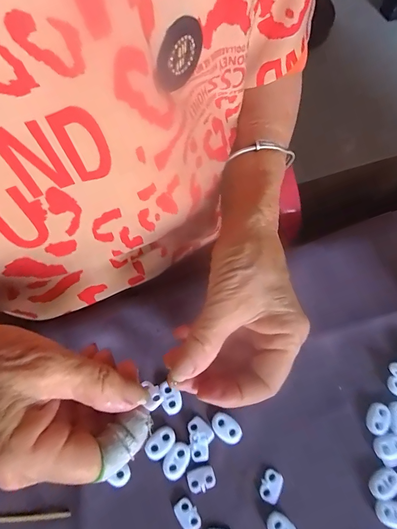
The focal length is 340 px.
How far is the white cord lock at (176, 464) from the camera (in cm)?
23.7
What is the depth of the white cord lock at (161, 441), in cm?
24.0
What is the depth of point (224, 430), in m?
0.245
